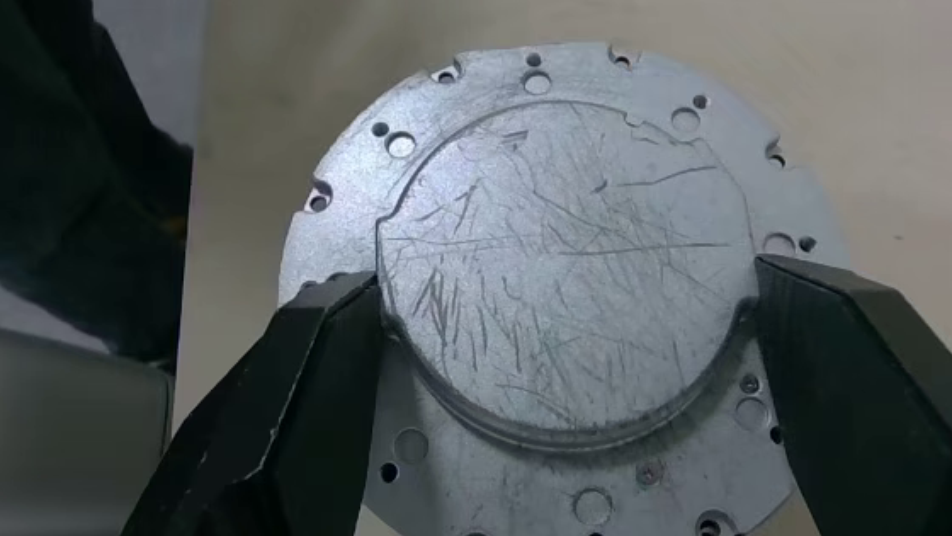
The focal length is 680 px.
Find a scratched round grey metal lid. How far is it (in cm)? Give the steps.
Position in the image: (561, 208)
Opposite edges: (288, 244), (759, 359)
Span in the image = √((759 - 288)² + (359 - 244)²) = 485 px
Physical span ≈ 7.1 cm
Depth = focal length × physical span / span in the image = 680 × 7.1 / 485 = 10.0 cm
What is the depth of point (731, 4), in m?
0.18
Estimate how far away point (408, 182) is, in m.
0.10
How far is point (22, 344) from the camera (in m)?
0.26
